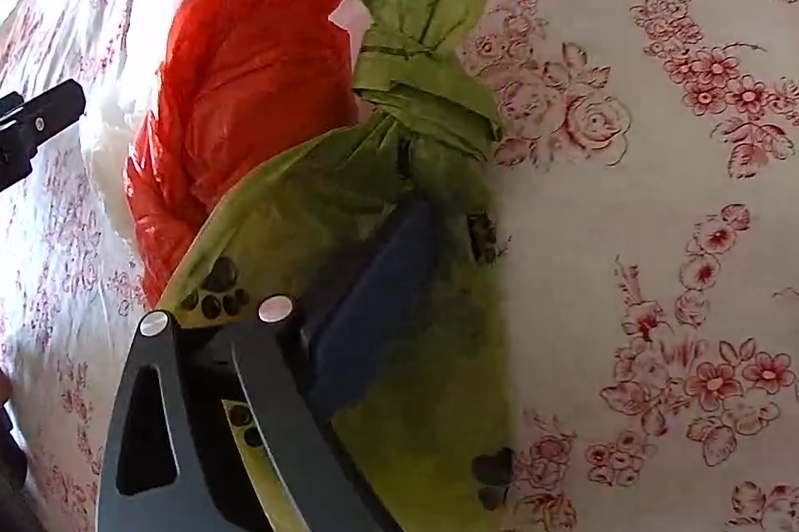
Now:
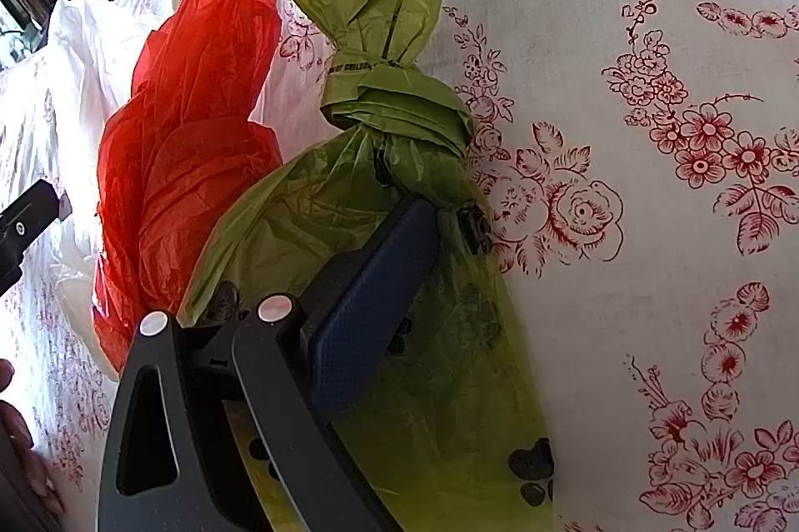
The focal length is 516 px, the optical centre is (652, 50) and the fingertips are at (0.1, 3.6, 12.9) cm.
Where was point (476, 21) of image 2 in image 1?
out of view
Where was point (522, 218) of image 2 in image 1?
[540, 120]
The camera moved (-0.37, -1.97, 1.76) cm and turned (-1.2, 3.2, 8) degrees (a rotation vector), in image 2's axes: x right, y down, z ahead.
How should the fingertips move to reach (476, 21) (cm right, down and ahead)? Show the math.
In image 1: out of view, so can't triangulate
Depth ≈ 14.0 cm
Right of the camera ≈ -5.0 cm
Down from the camera ≈ -0.8 cm
Offset = (right, down, depth) - fingertips = (-5.0, -0.8, 14.0) - (0.1, 3.6, 12.9) = (-5.1, -4.4, 1.1) cm
If I closed now, would that point be between the fingertips? no
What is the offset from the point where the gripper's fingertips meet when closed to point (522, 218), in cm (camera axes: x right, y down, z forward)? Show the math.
In image 1: (540, 120)
Lens distortion: too large to triangulate
Depth ≈ 11.4 cm
Right of the camera ≈ -3.1 cm
Down from the camera ≈ 4.0 cm
Offset = (right, down, depth) - fingertips = (-3.1, 4.0, 11.4) - (0.1, 3.6, 12.9) = (-3.2, 0.4, -1.5) cm
If I closed now, would that point be between the fingertips? maybe
